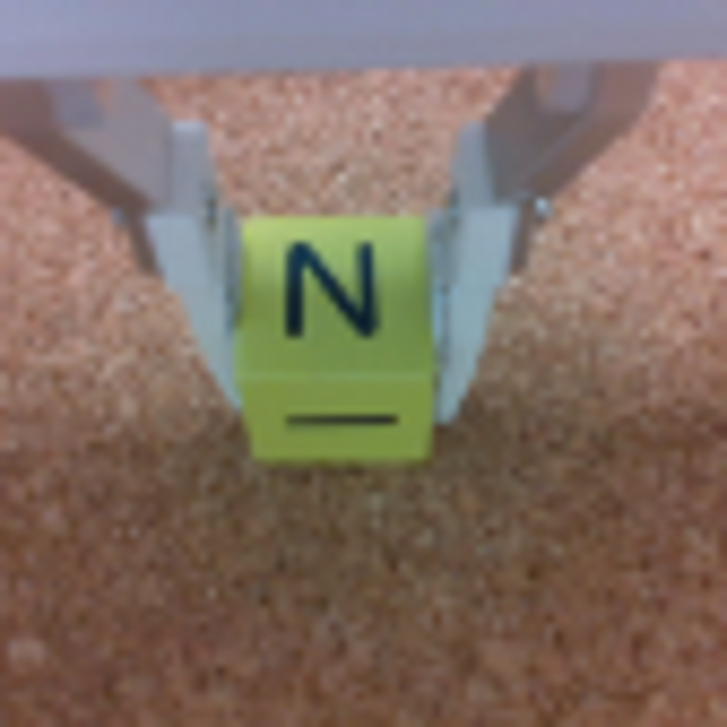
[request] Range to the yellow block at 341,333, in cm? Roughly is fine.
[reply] 16 cm
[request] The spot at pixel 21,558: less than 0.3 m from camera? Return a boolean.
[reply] true
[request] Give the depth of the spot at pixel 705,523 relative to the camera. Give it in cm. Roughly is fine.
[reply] 17 cm
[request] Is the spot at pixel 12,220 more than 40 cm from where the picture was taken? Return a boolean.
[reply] false
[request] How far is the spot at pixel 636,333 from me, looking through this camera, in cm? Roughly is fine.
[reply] 19 cm
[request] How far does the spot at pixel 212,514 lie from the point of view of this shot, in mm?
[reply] 177 mm
